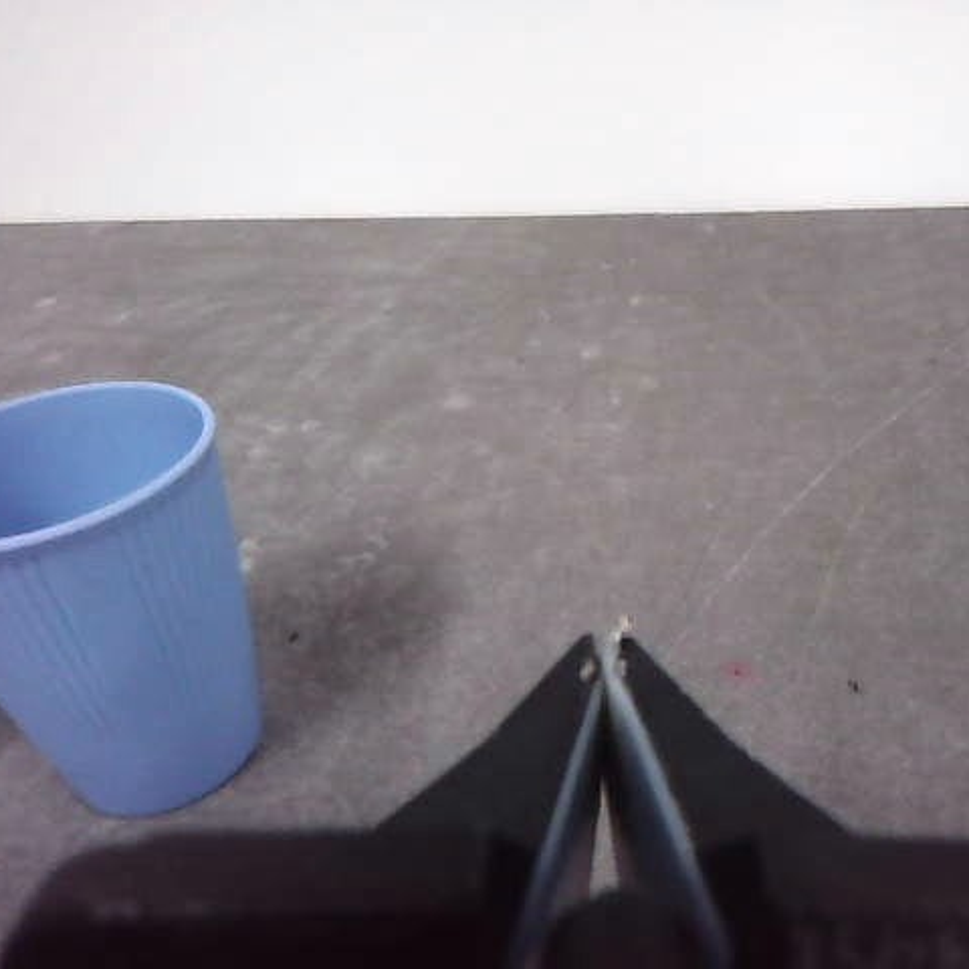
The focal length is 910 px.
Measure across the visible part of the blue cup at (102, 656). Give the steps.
Real size ≈ 12.4 cm
Edge pixels: (56, 391), (130, 815)
Size in the image = sqrt((130 - 56)^2 + (815 - 391)^2) = 430 px
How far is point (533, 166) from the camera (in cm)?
73.9
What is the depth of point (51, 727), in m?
0.239
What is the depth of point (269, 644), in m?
0.326
